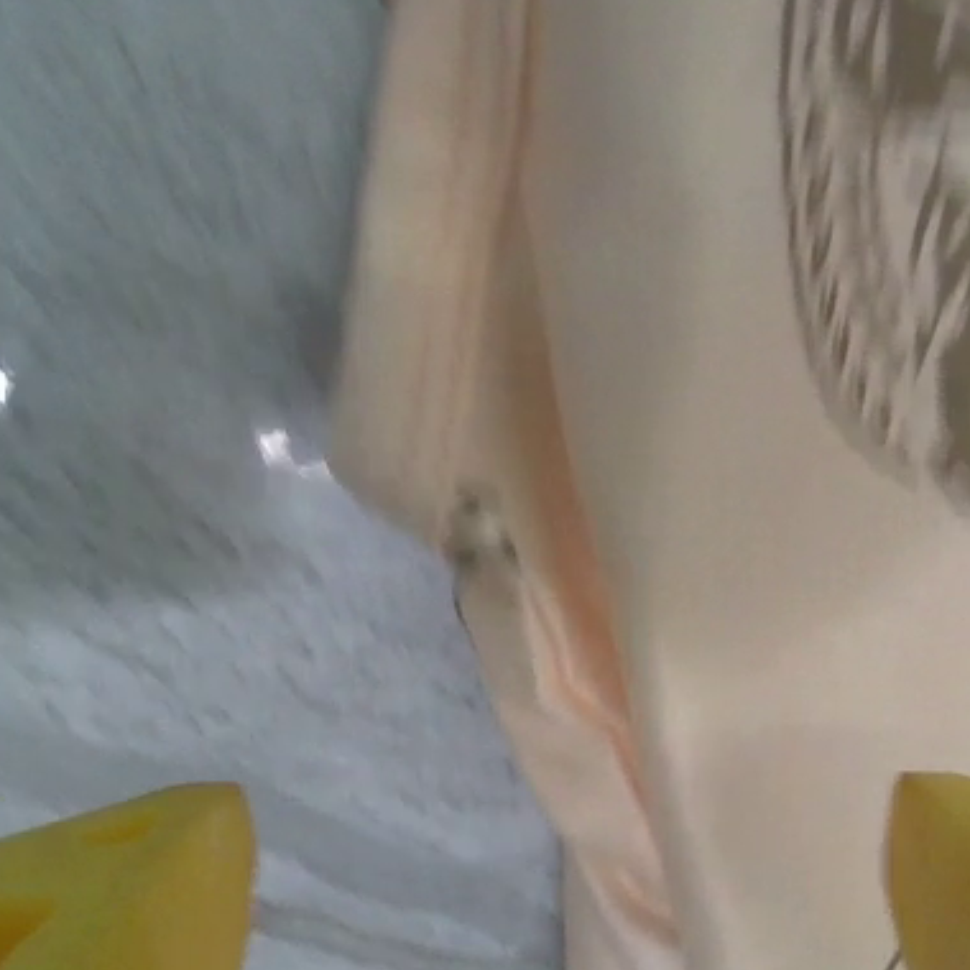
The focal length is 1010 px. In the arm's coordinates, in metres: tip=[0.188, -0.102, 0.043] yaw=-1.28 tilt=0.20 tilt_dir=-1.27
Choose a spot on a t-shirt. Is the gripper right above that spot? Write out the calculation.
T-shirt: at (925, 187)
Going straight down, the gripper lands at: (515, 655)
Error right in the image: about 0.046 m
Error up in the image: about 0.051 m
Image right, in the arm's axes = (cos(yaw), sin(yaw)) = (cos(-1.28), sin(-1.28)) = (0.287, -0.958)
Image up, in the arm's axes = (-sin(yaw), cos(yaw)) = (0.958, 0.287)
Move = error right * image right + error up * image up = 0.046 * (0.287, -0.958) + 0.051 * (0.958, 0.287) = (0.062, -0.029) m
New position = tip + move = (0.188, -0.102) + (0.062, -0.029) = (0.250, -0.131) m
Length of the move = sqrt(0.062^2 + (-0.029)^2) = 0.068 m
Lined up (within 0.02 m)? 0.068 >= 0.02, so no
